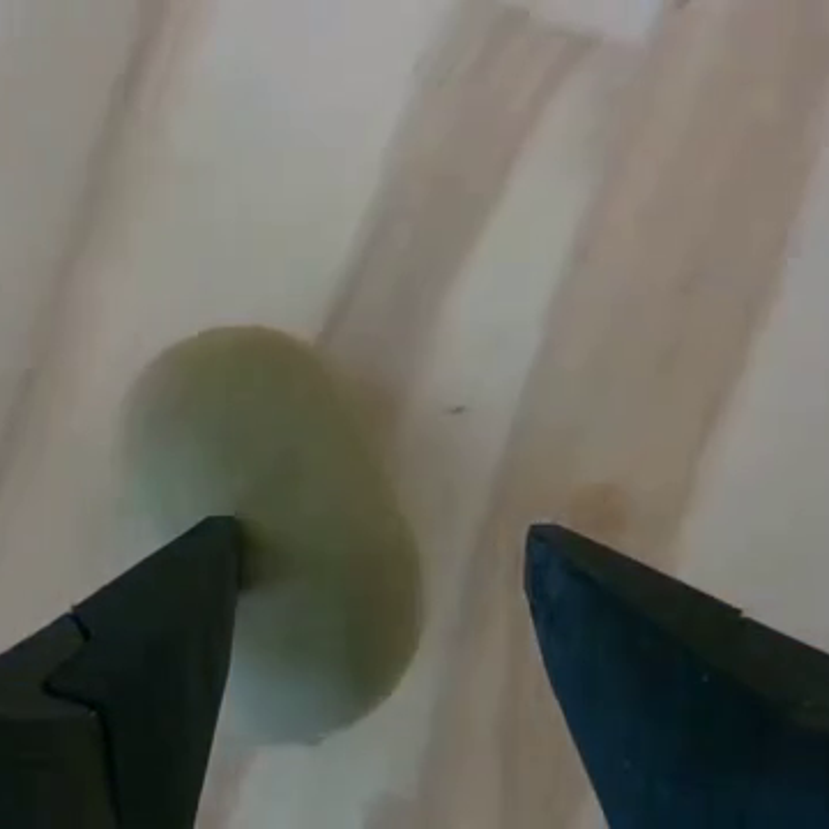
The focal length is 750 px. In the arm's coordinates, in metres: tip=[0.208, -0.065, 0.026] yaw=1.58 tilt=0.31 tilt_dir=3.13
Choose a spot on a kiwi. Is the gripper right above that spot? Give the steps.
Kiwi: pixel (272, 530)
Spot straight below the gripper: (384, 551)
Offset right in the image: about -0.016 m
Offset up in the image: about 0.004 m
Image right, in the arm's axes = (cos(yaw), sin(yaw)) = (cos(1.58), sin(1.58)) = (-0.009, 1.000)
Image up, in the arm's axes = (-sin(yaw), cos(yaw)) = (-1.000, -0.009)
Move = offset right * image right + offset up * image up = -0.016 * (-0.009, 1.000) + 0.004 * (-1.000, -0.009) = (-0.004, -0.016) m
Goal = tip + move = (0.208, -0.065) + (-0.004, -0.016) = (0.204, -0.081) m
Distance to move = sqrt((-0.004)^2 + (-0.016)^2) = 0.016 m
Lined up (within 0.02 m)? 0.016 < 0.02, so yes
